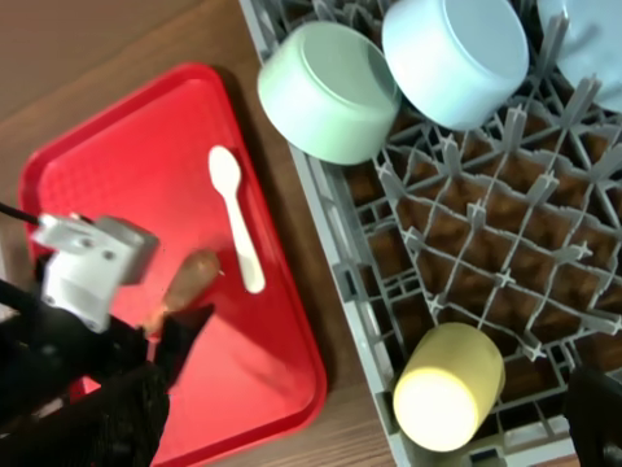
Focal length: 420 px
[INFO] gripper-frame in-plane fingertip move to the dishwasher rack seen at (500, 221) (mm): right 117, then down 75
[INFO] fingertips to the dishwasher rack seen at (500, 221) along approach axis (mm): 272
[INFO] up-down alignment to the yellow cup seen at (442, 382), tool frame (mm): down 134
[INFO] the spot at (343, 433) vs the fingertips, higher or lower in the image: lower
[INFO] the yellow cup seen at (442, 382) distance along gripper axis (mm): 140
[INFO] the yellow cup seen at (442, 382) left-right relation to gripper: right
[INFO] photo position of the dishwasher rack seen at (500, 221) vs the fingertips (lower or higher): higher
